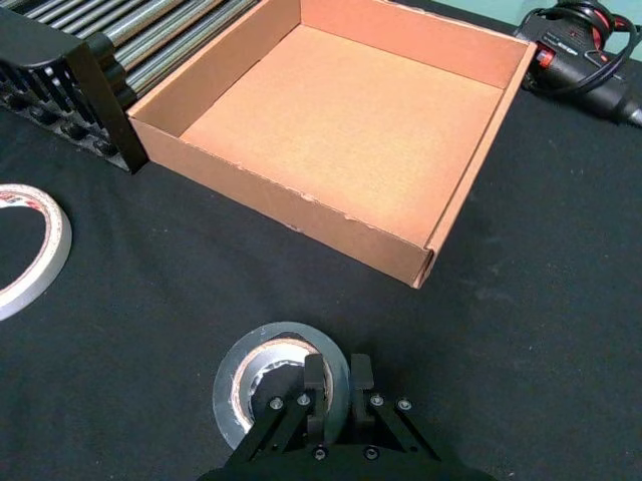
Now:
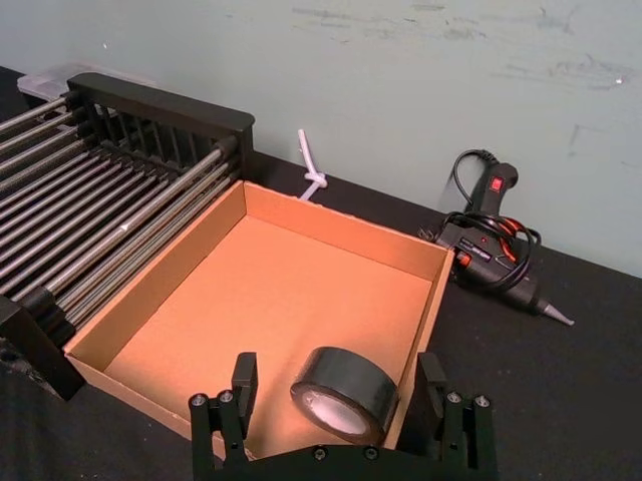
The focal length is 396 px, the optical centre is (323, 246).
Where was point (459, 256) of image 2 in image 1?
[540, 54]
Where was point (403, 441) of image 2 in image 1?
[465, 222]
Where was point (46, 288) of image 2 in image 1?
[106, 35]
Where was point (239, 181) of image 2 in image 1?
out of view
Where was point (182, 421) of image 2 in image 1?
[245, 175]
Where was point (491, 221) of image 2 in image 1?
[586, 10]
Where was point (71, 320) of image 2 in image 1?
[132, 86]
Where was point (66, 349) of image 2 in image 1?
[130, 113]
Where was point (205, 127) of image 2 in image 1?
out of view
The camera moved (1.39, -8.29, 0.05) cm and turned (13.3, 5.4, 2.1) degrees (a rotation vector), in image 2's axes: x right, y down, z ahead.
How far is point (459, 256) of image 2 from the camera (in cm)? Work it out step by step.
Match in image 1: (540, 54)
Lens distortion: small
Corrected for the turn = (540, 54) rotated by (-13.3, -5.4, -2.1) degrees = (474, 157)
Disparity in y = 157 - 256 = -99 px
Pixels from centre = 157 - 246 = -89 px
Depth = (focal length × move down - pixels from centre × move ahead) / disparity = (396 × (-8.29) - (-89) × 0.05) / (-99) = (-3282.84 - (-4.45)) / (-99) = -3278.39 / (-99) = 33.1 cm
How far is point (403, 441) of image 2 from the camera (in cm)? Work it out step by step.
Match in image 1: (465, 222)
Lens distortion: small
Corrected for the turn = (465, 222) rotated by (-13.3, -5.4, -2.1) degrees = (426, 310)
Disparity in y = 310 - 441 = -131 px
Pixels from centre = 310 - 246 = 64 px
Depth = (focal length × move down - pixels from centre × move ahead) / disparity = (396 × (-8.29) - 64 × 0.05) / (-131) = (-3282.84 - 3.2) / (-131) = -3286.04 / (-131) = 25.1 cm
